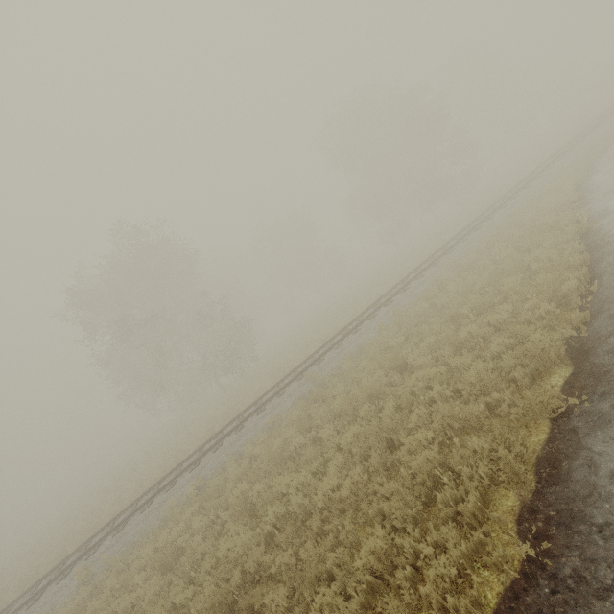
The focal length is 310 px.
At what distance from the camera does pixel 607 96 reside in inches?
1375

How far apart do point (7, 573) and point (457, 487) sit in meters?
33.5

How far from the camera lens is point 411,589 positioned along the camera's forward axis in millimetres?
4035

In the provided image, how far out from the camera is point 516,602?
11.5ft

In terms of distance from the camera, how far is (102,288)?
26453mm

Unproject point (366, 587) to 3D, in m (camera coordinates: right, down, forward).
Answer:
(0.86, 4.10, 4.48)

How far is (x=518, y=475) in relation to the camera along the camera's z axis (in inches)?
181

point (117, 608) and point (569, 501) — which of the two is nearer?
point (569, 501)

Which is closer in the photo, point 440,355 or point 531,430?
point 531,430

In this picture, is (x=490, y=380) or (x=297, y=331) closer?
(x=490, y=380)

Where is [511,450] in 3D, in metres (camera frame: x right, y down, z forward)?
(3.21, 2.25, 4.82)

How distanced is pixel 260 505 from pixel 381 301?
1281 centimetres

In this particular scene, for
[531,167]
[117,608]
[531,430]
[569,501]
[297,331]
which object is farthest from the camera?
[297,331]

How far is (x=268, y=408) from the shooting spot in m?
14.3

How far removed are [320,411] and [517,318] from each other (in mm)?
6177

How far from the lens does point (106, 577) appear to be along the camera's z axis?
10859 mm

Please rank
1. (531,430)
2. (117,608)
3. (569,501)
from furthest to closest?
(117,608), (531,430), (569,501)

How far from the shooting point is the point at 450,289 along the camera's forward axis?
13.1m

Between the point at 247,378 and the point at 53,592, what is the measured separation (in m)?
17.6
